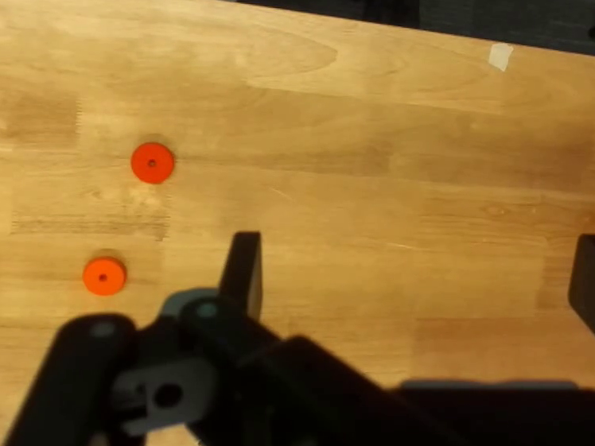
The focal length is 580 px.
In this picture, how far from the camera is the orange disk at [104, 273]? 52.4 cm
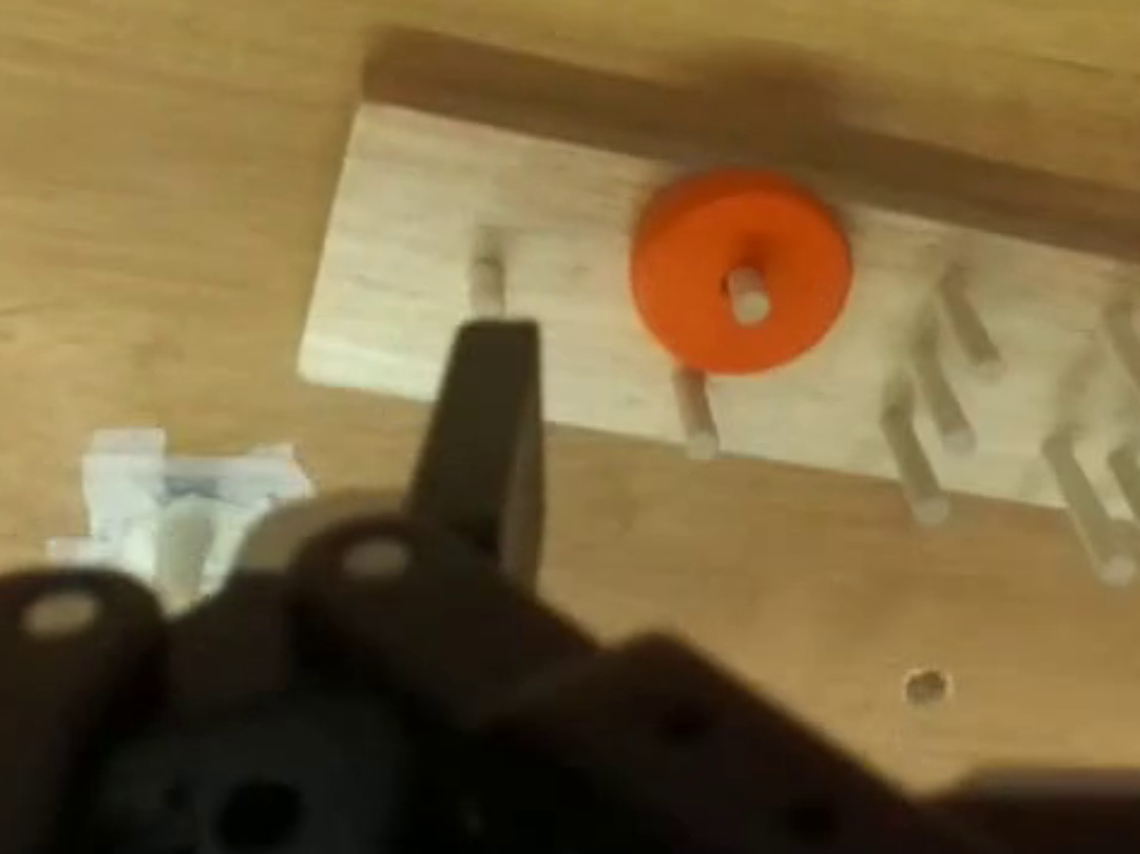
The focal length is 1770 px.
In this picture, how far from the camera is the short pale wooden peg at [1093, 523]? 31.2 cm
